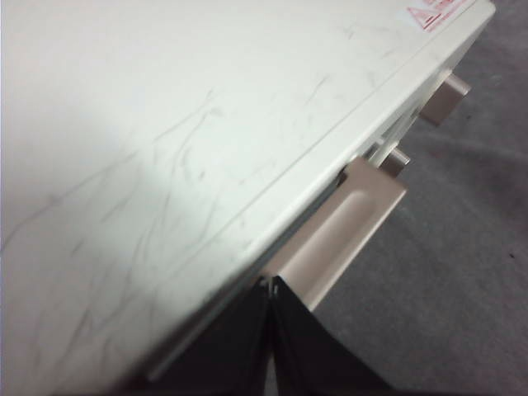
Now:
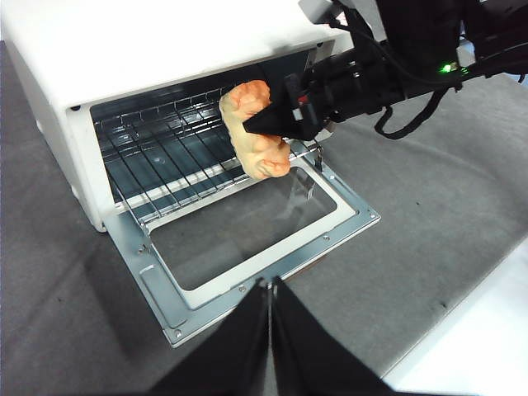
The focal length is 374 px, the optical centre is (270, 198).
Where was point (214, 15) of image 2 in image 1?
[182, 65]
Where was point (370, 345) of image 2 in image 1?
out of view
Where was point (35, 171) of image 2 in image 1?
out of view
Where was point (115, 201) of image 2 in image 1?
out of view
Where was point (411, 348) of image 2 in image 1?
out of view
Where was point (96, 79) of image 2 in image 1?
out of view
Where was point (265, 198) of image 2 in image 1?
hidden
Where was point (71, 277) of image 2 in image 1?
out of view
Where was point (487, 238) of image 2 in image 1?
out of view
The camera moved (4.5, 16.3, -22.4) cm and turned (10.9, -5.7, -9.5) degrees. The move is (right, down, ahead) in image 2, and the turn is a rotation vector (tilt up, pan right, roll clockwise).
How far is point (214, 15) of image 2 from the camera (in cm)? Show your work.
In image 1: (182, 65)
Lens distortion: small
Corrected for the turn = (182, 65) rotated by (-10.9, 5.7, 9.5) degrees = (240, 133)
Shift in y = 133 - 15 = 118 px
Pixels from centre = 133 - 198 = -65 px
Depth = (focal length · move down - pixels from centre · move ahead) / shift = (374 · 16.3 - (-65) · (-22.4)) / 118 = (6096.2 - 1456) / 118 = 4640.2 / 118 = 39.3 cm
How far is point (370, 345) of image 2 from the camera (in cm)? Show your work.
In image 1: out of view, so can't triangulate
Estimated depth ≈ 41.4 cm
